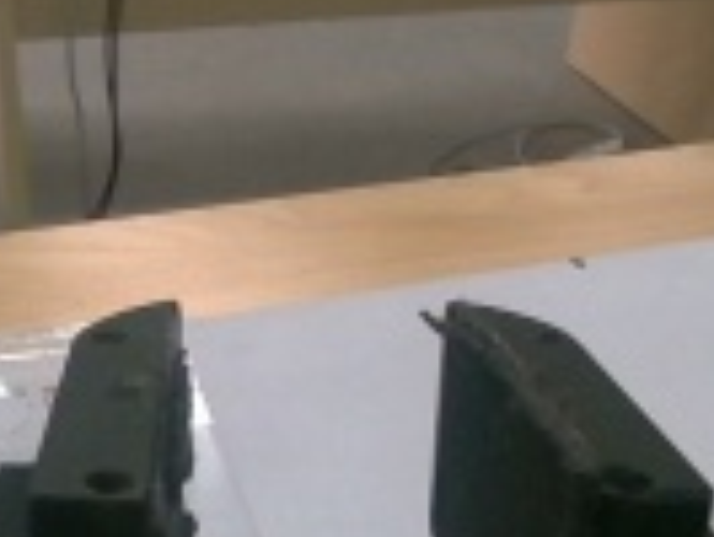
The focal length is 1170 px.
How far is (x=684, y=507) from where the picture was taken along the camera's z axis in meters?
0.077

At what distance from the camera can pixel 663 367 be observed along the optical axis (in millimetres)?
354

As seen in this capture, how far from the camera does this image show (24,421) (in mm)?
198

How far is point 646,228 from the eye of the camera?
1.532ft

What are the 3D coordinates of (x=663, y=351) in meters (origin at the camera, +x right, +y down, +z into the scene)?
(0.089, 0.026, 0.362)

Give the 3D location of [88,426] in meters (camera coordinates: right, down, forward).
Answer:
(-0.020, 0.012, 0.085)

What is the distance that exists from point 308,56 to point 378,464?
2090 mm

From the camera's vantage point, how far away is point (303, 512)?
0.286 metres

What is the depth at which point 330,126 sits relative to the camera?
6.801 feet

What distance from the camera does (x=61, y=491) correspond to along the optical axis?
3.03 inches

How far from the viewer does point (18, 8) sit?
4.721ft

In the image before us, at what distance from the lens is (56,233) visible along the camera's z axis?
16.80 inches

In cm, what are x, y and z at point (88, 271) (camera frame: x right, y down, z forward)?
(-9.5, 0.1, 40.5)

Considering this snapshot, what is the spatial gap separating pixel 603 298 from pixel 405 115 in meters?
1.776

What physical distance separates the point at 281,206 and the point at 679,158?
0.176 meters
